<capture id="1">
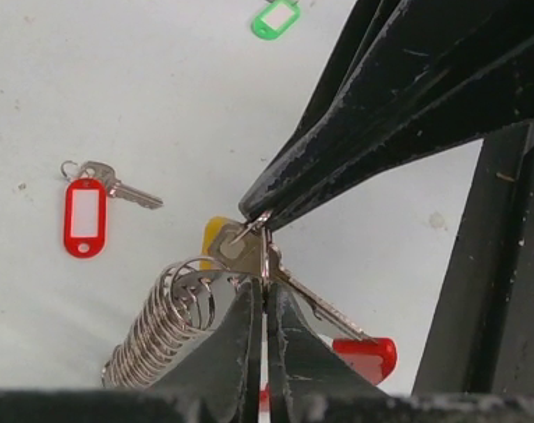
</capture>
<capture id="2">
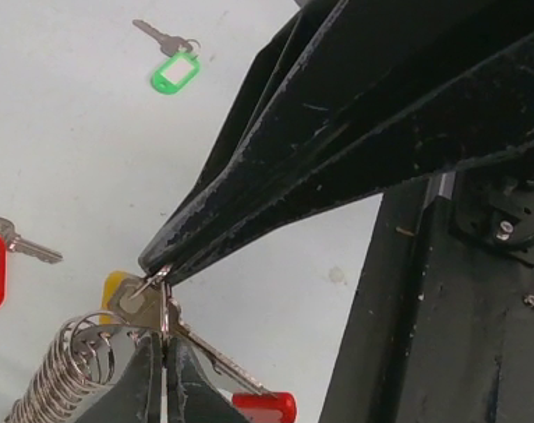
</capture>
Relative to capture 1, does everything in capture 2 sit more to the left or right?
left

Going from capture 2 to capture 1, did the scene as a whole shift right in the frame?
yes

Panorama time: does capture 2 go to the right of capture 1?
yes

